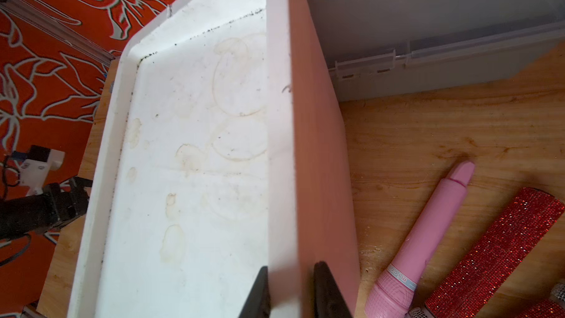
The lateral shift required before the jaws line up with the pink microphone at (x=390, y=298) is 11.8 cm to the right.
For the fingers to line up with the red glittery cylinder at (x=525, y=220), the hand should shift 26.2 cm to the right.
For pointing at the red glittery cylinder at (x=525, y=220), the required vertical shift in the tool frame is down.
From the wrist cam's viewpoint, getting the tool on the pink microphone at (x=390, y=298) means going down.
